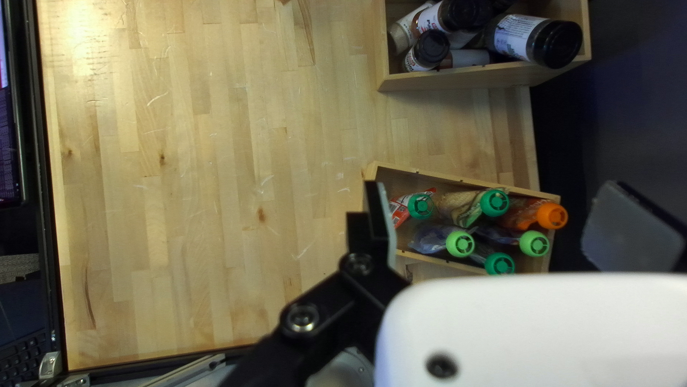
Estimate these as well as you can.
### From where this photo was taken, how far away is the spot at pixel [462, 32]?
53.0 centimetres.

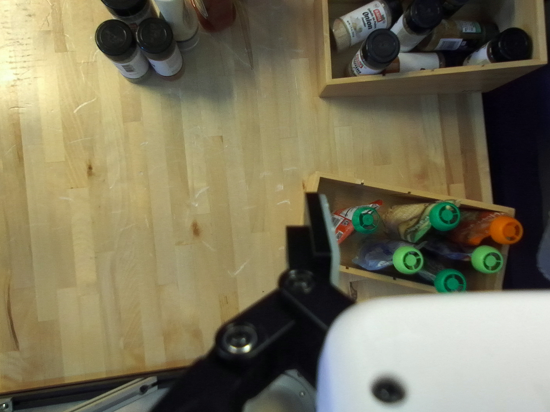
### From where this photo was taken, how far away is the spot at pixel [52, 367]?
57.3 centimetres.

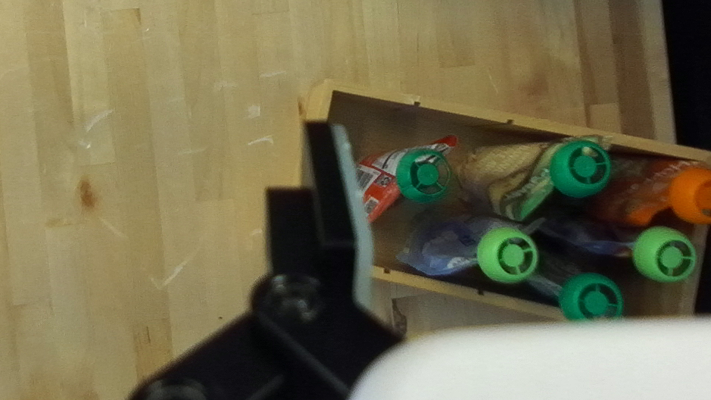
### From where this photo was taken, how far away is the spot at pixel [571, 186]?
46.9 centimetres.

